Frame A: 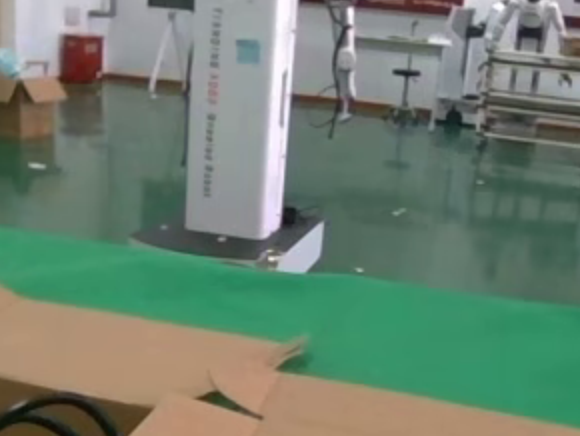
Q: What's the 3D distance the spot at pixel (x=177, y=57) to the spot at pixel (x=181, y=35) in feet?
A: The 3D distance between the spot at pixel (x=177, y=57) and the spot at pixel (x=181, y=35) comes to 0.6 feet.
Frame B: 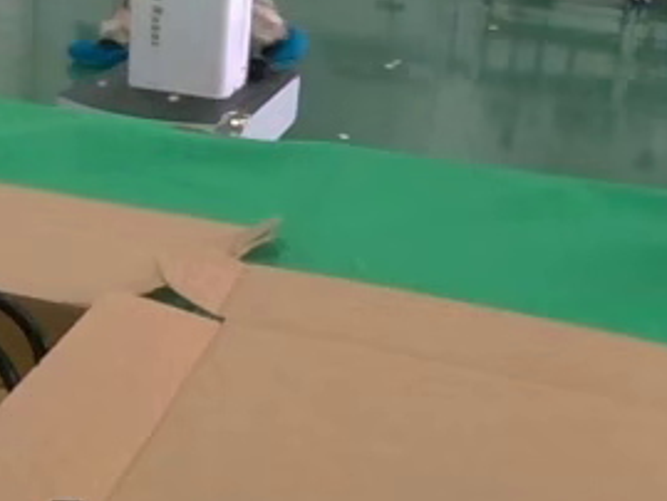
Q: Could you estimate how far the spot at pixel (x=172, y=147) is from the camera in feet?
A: From the lens, the spot at pixel (x=172, y=147) is about 2.6 feet away.
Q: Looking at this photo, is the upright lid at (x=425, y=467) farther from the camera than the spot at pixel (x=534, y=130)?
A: nope
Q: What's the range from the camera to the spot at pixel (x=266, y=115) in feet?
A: From the viewpoint of this photo, the spot at pixel (x=266, y=115) is 8.6 feet away.
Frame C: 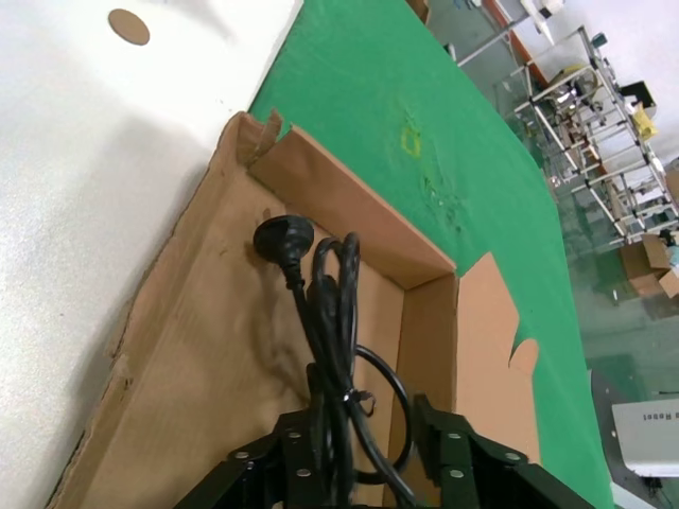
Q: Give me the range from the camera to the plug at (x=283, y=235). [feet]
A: The picture puts the plug at (x=283, y=235) at a depth of 0.8 feet.
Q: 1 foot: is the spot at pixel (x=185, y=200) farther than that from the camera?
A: nope
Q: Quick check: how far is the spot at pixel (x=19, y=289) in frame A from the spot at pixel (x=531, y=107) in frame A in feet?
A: The Euclidean distance from the spot at pixel (x=19, y=289) in frame A to the spot at pixel (x=531, y=107) in frame A measures 19.0 feet.
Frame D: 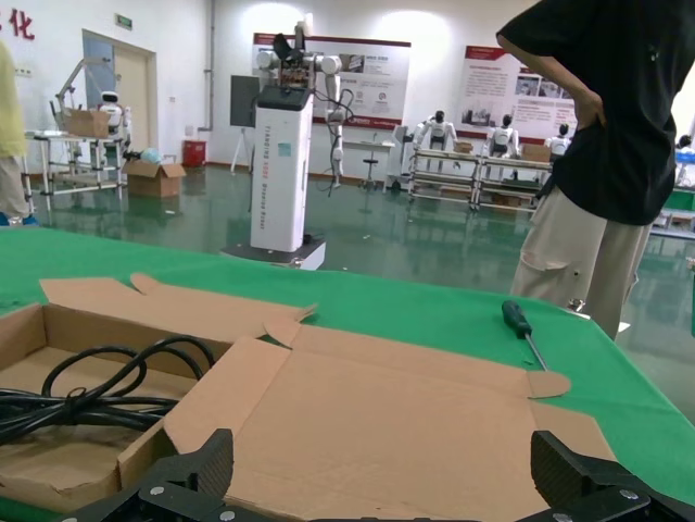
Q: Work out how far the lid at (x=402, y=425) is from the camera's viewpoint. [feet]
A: The distance from the camera to the lid at (x=402, y=425) is 1.1 feet.
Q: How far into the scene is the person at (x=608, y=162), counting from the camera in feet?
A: The depth of the person at (x=608, y=162) is 3.7 feet.
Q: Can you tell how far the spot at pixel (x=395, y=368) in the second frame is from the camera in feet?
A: Looking through the camera, the spot at pixel (x=395, y=368) in the second frame is about 1.4 feet away.
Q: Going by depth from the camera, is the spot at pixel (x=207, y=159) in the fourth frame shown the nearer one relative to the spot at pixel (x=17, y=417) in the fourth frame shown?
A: nope
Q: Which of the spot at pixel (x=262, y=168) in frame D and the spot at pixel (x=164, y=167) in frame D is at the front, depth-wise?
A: Checking the spot at pixel (x=262, y=168) in frame D against the spot at pixel (x=164, y=167) in frame D, the one with less depth is the spot at pixel (x=262, y=168) in frame D.
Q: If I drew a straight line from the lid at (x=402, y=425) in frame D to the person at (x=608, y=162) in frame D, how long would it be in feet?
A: The lid at (x=402, y=425) in frame D and the person at (x=608, y=162) in frame D sit about 3.6 feet from each other.
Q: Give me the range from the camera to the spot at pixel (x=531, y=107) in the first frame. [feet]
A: The spot at pixel (x=531, y=107) in the first frame has a depth from the camera of 19.8 feet.
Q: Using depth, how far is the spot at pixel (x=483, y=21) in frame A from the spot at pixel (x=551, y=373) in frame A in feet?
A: Measured in 3D, the distance from the spot at pixel (x=483, y=21) in frame A to the spot at pixel (x=551, y=373) in frame A is 20.4 feet.
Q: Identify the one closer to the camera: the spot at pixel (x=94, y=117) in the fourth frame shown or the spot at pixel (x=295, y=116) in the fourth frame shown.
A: For the spot at pixel (x=94, y=117) in the fourth frame shown versus the spot at pixel (x=295, y=116) in the fourth frame shown, closer to the camera is the spot at pixel (x=295, y=116) in the fourth frame shown.
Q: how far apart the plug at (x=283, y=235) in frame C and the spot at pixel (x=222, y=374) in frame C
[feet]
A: The actual distance between the plug at (x=283, y=235) in frame C and the spot at pixel (x=222, y=374) in frame C is close to 0.3 feet.
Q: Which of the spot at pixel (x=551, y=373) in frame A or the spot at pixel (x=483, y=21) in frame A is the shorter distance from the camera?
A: Measured from the camera, the closer of the spot at pixel (x=551, y=373) in frame A and the spot at pixel (x=483, y=21) in frame A is the spot at pixel (x=551, y=373) in frame A.
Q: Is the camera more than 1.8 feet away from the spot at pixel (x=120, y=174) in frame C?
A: nope
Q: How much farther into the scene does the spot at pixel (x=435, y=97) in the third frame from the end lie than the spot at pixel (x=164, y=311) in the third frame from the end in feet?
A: The depth gap between the spot at pixel (x=164, y=311) in the third frame from the end and the farther spot at pixel (x=435, y=97) in the third frame from the end is 11.0 feet.
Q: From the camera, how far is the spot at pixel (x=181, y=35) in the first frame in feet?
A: Along the camera's viewing axis, the spot at pixel (x=181, y=35) in the first frame is 22.9 feet out.
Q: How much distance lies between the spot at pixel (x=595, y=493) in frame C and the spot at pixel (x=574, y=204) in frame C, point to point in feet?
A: The spot at pixel (x=574, y=204) in frame C lies at a distance from the spot at pixel (x=595, y=493) in frame C of about 13.8 feet.
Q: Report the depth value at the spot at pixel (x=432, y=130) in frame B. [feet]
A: The spot at pixel (x=432, y=130) in frame B has a depth from the camera of 11.3 feet.
